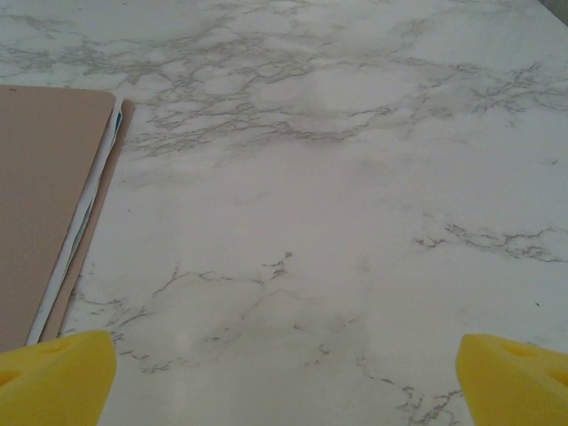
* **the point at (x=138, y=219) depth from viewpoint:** 18.1 centimetres
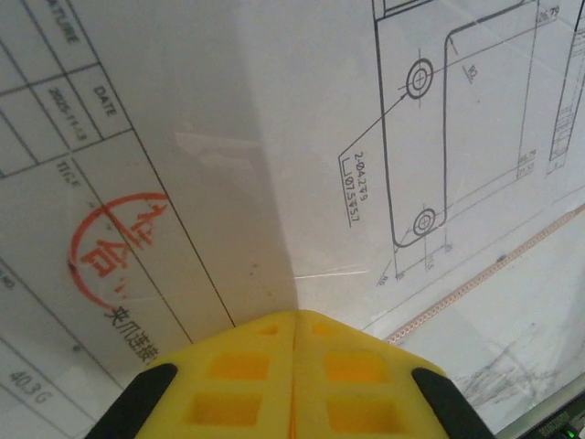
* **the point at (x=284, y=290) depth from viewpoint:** 8.7 centimetres
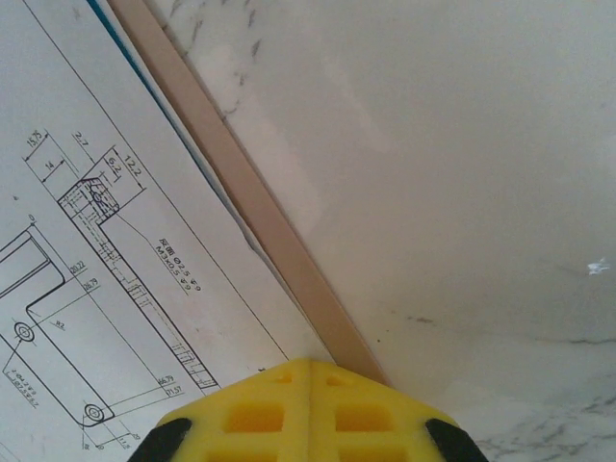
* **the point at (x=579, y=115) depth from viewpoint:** 5.5 centimetres
